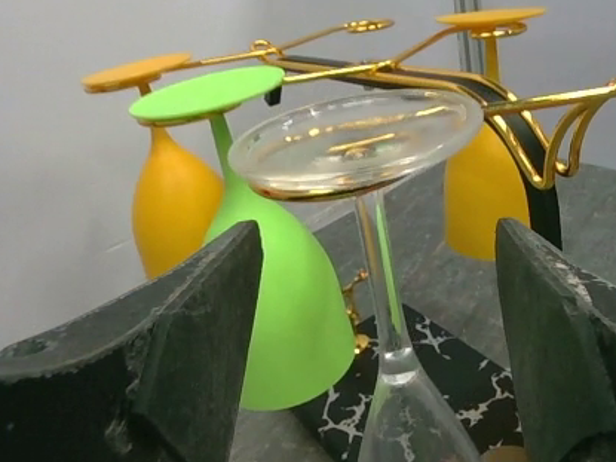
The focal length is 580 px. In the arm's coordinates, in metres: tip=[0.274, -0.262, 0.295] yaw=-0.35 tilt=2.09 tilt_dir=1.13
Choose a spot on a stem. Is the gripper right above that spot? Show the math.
Stem: at (388, 334)
Spot straight below the gripper: (418, 443)
Gap right in the picture ≈ -0.004 m
Gap up in the picture ≈ 0.013 m
Picture right, in the arm's axes = (cos(yaw), sin(yaw)) = (cos(-0.35), sin(-0.35)) = (0.939, -0.343)
Picture up, in the arm's axes = (-sin(yaw), cos(yaw)) = (0.343, 0.939)
Move = gap right × picture right + gap up × picture up = -0.004 × (0.939, -0.343) + 0.013 × (0.343, 0.939) = (0.001, 0.014) m
New position = tip + move = (0.274, -0.262) + (0.001, 0.014) = (0.275, -0.248) m
Length of the move = √(0.001² + 0.014²) = 0.014 m
Lined up (within 0.02 m)? 0.014 < 0.02, so yes
